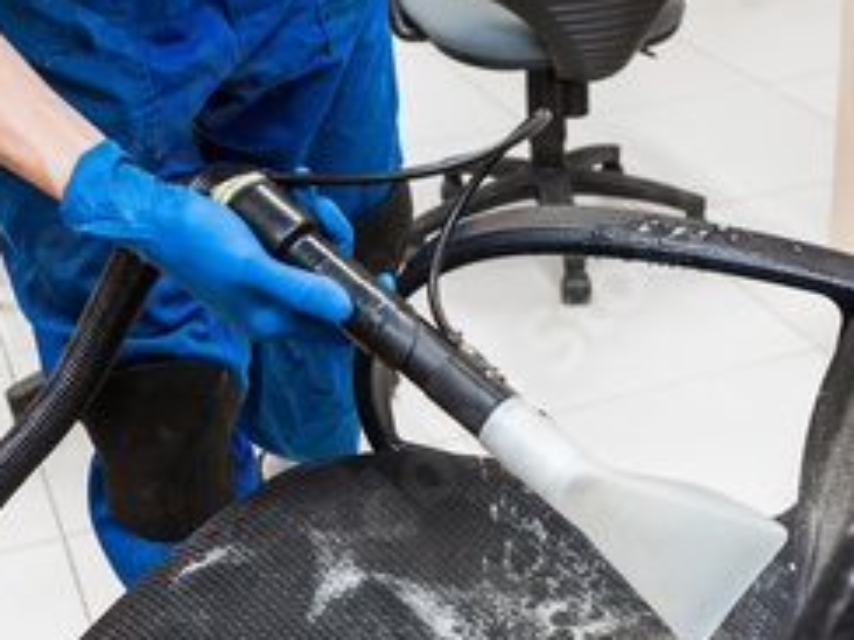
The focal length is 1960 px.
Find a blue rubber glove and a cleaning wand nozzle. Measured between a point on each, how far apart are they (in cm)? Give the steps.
Blue rubber glove: at (204, 246), depth ≈ 113.5 cm
Cleaning wand nozzle: at (530, 445), depth ≈ 103.5 cm
Difference across the image ≈ 22.1 cm
Depth difference = 113.5 - 103.5 = 10.0 cm
Straight-line distance = √(difference across the image² + depth difference²) = √(22.1² + 10.0²) = 24.3 cm
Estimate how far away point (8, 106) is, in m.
1.20
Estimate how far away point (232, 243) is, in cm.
113.1
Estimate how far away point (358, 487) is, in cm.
125.4
